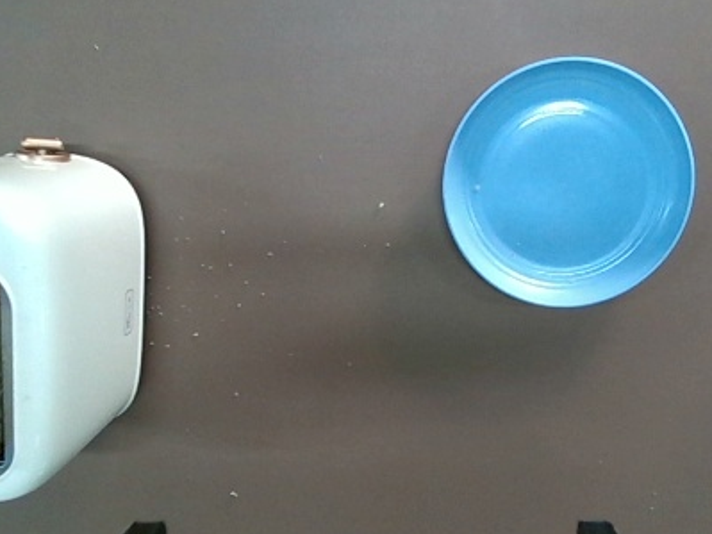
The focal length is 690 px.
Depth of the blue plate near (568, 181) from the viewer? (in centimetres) 55.1 centimetres
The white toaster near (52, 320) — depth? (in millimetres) 462 millimetres
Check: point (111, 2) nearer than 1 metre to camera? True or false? true
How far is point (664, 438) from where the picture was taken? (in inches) 23.6 inches
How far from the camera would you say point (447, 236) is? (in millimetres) 578 millimetres
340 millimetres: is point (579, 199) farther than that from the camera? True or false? true
